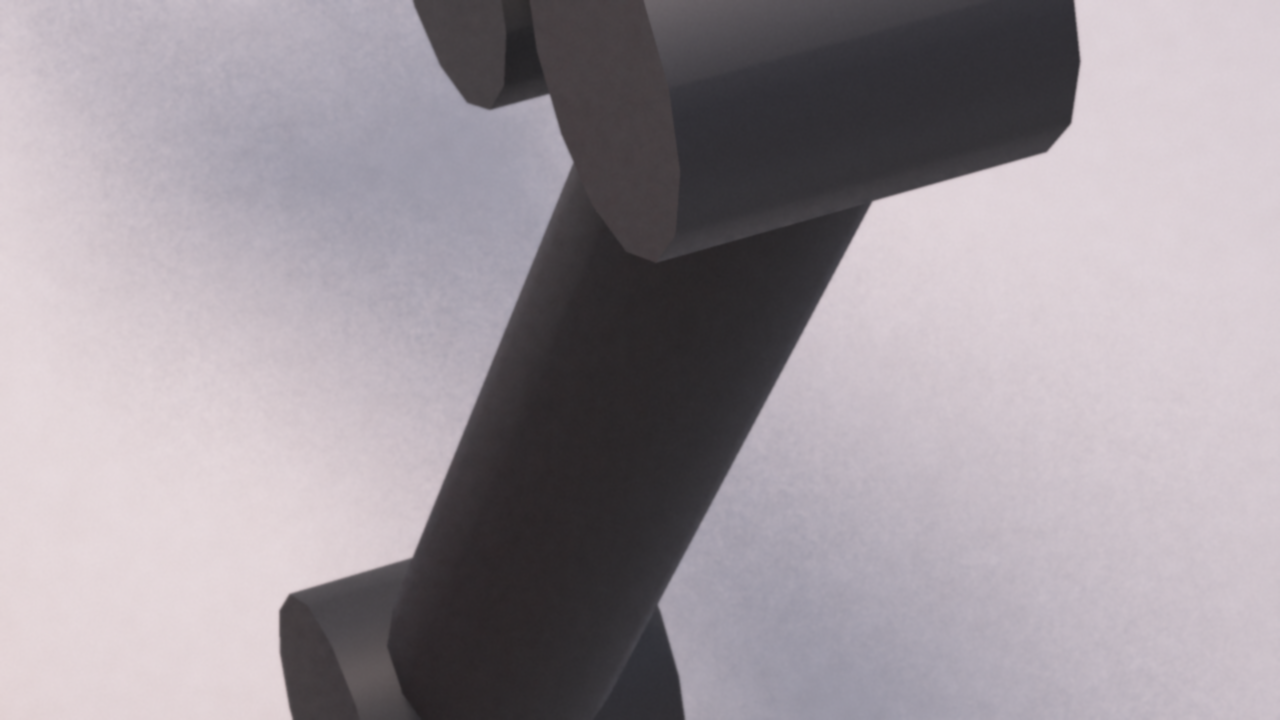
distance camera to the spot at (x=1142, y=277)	1.7 m.
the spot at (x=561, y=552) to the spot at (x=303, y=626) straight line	0.2 m.
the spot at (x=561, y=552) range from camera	1.3 m.
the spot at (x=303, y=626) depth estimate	1.5 m.
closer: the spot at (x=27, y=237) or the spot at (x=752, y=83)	The spot at (x=752, y=83).
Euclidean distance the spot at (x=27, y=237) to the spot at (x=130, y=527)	0.1 m.
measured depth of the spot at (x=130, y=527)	1.6 m.
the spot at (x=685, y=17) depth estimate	1.1 m.
